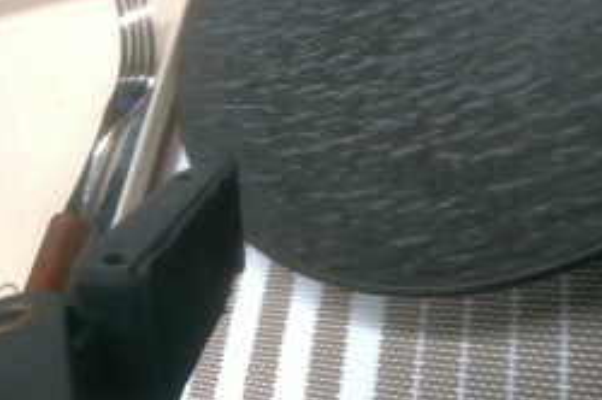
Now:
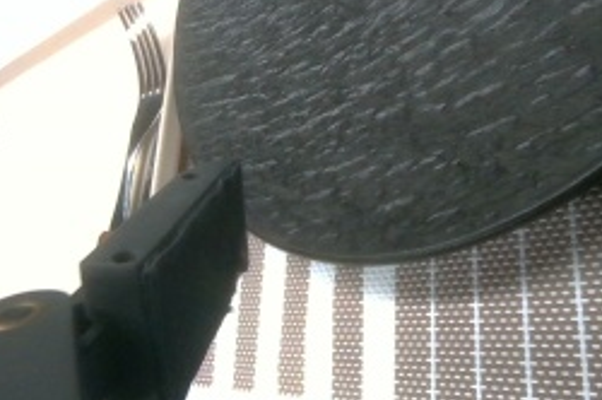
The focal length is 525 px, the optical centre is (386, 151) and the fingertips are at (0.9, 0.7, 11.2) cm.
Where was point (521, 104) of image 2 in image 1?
[539, 171]
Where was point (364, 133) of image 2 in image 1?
[378, 167]
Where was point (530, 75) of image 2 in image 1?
[550, 146]
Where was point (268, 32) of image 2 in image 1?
[283, 48]
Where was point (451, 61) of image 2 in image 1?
[472, 117]
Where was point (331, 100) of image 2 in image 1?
[344, 127]
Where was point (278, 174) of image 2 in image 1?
[282, 190]
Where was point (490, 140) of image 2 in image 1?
[507, 198]
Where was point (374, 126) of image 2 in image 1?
[388, 162]
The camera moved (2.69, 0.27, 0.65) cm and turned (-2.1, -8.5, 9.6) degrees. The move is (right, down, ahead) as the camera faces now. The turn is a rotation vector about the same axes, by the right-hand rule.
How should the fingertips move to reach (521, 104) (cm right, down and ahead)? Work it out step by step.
Match in image 1: (539, 171)
Lens distortion: small
Corrected for the turn = (539, 171) rotated by (2.1, 8.5, -9.6) degrees = (627, 118)
Shift in x = 627 - 521 = 106 px
Pixels from centre = 627 - 386 = 241 px
Depth = (focal length × move right - pixels from centre × move ahead) / shift = (525 × 2.69 - 241 × 0.65) / 106 = (1412.25 - 156.65) / 106 = 1255.6 / 106 = 11.8 cm
Right of the camera = (x - centre x) × depth / focal length = (521 - 386) × 11.8 / 525 = 3.0 cm
Down from the camera = (y - centre y) × depth / focal length = (104 - 151) × 11.8 / 525 = -1.1 cm
From the fingertips = (right, down, depth) - fingertips = (3.0, -1.1, 11.8) - (0.9, 0.7, 11.2) = (2.1, -1.8, 0.6) cm
Between the fingers? maybe
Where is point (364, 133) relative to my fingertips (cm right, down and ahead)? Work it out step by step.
Match in image 1: (378, 167)
Lens distortion: small
Corrected for the turn = (378, 167) rotated by (2.1, 8.5, -9.6) degrees = (457, 142)
Shift in x = 457 - 364 = 93 px
Pixels from centre = 457 - 386 = 71 px
Depth = (focal length × move right - pixels from centre × move ahead) / shift = (525 × 2.69 - 71 × 0.65) / 93 = (1412.25 - 46.15) / 93 = 1366.1 / 93 = 14.7 cm
Right of the camera = (x - centre x) × depth / focal length = (364 - 386) × 14.7 / 525 = -0.6 cm
Down from the camera = (y - centre y) × depth / focal length = (133 - 151) × 14.7 / 525 = -0.5 cm
From the fingertips = (right, down, depth) - fingertips = (-0.6, -0.5, 14.7) - (0.9, 0.7, 11.2) = (-1.5, -1.2, 3.5) cm
Between the fingers? no
